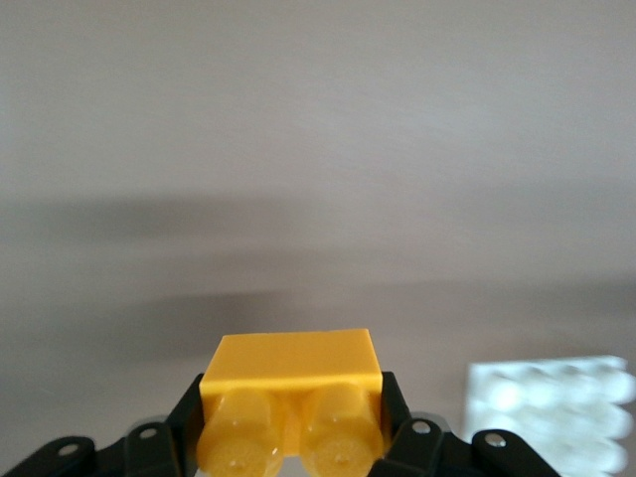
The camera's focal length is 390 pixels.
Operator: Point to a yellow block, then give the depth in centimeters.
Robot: [294, 398], 13 cm
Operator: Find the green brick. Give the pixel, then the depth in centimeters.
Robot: Not in view.
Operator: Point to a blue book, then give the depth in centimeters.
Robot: Can't see any blue book.
